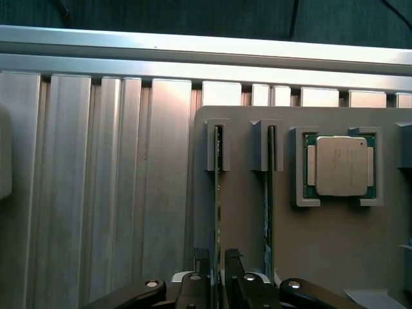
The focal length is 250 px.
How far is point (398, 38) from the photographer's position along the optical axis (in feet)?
3.613

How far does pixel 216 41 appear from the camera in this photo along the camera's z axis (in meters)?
0.205

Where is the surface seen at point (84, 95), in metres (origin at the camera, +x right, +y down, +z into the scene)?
(-0.096, -0.049, 0.199)

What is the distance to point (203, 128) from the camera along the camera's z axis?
19.5cm

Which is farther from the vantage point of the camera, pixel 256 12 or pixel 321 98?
pixel 256 12

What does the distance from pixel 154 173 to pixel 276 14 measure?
1130 millimetres

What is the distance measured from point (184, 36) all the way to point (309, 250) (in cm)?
19.4

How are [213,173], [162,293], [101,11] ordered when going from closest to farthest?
[162,293] → [213,173] → [101,11]

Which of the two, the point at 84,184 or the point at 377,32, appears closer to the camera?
the point at 84,184

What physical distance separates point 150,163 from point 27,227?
0.108 meters

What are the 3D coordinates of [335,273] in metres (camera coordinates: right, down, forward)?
(0.099, 0.089, 0.192)

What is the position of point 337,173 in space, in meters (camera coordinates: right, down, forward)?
(0.095, 0.012, 0.180)

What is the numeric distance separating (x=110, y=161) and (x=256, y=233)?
0.126m

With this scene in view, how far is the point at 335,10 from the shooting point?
3.581ft

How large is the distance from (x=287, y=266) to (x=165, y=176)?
115mm

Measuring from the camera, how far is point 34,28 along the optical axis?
0.653 feet

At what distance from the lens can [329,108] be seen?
19.8 centimetres

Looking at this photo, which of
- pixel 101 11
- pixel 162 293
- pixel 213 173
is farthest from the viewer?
pixel 101 11

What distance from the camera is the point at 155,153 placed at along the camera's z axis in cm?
20.0

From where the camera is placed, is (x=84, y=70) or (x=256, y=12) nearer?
(x=84, y=70)

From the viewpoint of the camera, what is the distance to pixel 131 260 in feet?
0.644

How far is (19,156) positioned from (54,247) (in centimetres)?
7.5

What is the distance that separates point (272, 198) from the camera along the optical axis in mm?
168
